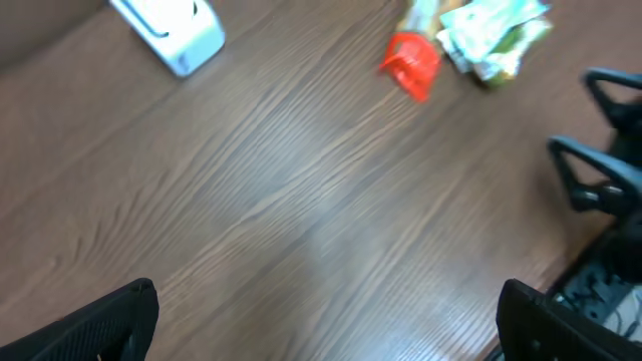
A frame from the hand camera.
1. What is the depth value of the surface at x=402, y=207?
roughly 47.2 cm
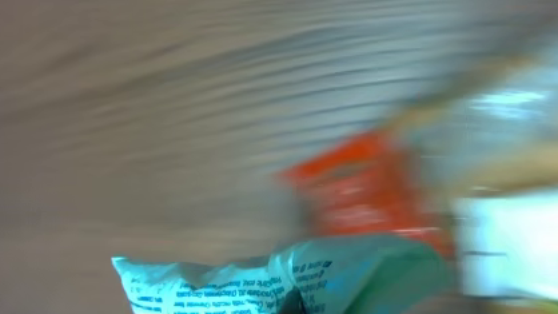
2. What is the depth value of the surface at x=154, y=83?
roughly 29.1 cm
